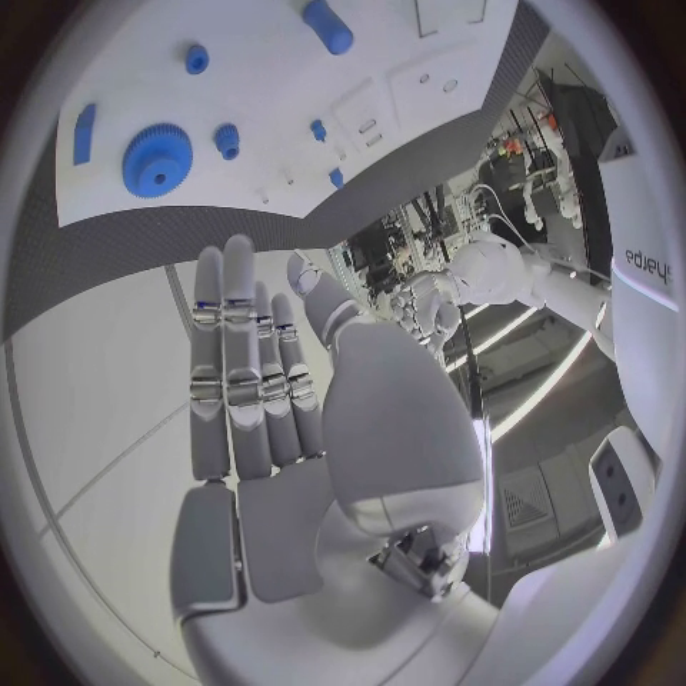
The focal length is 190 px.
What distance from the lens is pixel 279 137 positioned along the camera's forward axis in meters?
0.160

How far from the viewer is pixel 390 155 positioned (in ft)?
0.958

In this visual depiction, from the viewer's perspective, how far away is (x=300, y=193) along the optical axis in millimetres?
295

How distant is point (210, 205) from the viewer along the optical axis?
0.196m

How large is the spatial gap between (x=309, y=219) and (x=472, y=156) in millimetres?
494

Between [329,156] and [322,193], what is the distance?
102mm

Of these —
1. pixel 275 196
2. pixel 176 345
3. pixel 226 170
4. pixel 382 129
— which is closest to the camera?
pixel 226 170

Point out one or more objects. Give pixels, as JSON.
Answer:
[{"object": "gear", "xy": [155, 159]}]

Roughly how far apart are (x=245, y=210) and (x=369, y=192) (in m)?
0.307

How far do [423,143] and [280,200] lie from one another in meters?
0.289

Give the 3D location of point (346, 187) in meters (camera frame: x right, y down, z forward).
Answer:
(0.020, -0.260, 0.356)

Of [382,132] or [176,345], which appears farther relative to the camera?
[176,345]

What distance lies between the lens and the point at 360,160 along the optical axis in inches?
10.79

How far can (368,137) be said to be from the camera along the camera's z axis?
211 millimetres

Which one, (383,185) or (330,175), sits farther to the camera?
(383,185)

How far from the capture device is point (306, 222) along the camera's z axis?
17.12 inches

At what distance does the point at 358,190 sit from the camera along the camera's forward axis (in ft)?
1.276

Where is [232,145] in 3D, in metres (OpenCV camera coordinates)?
(-0.089, -0.135, 0.117)
